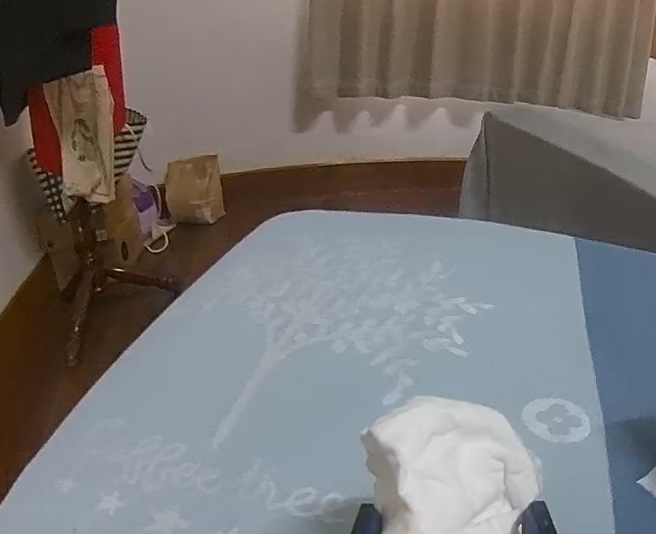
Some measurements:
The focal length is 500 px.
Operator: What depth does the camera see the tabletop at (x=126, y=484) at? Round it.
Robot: 19 cm
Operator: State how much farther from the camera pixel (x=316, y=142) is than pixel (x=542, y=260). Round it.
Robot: 167 cm
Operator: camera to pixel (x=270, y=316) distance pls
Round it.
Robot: 30 cm
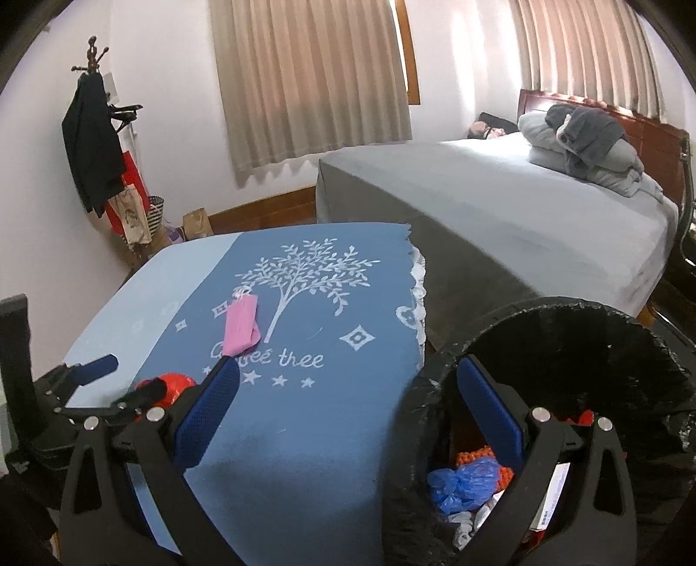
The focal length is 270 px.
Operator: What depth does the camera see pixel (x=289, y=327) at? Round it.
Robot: 28 cm
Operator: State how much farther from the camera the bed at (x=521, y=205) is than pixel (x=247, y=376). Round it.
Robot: 35 cm
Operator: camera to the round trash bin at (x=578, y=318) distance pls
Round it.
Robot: 20 cm
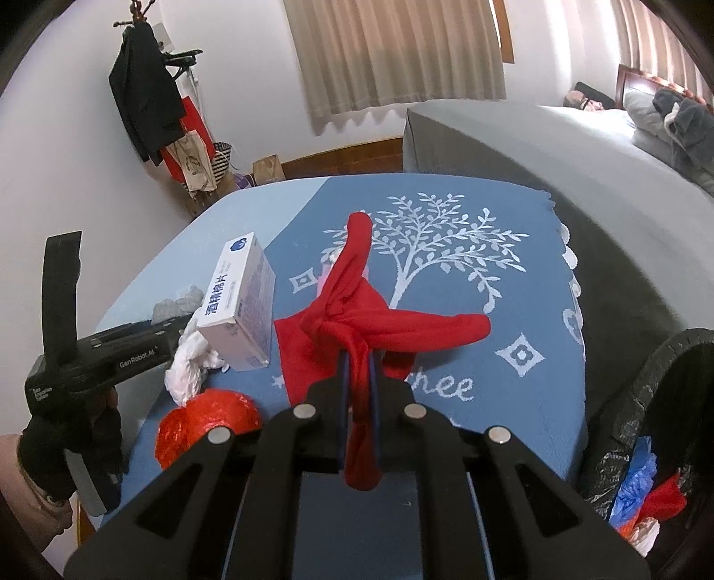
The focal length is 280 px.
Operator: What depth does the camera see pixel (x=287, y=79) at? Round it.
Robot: 144 cm
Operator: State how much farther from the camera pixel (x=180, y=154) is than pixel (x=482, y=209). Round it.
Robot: 73 cm
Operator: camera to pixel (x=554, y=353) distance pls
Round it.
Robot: 14 cm
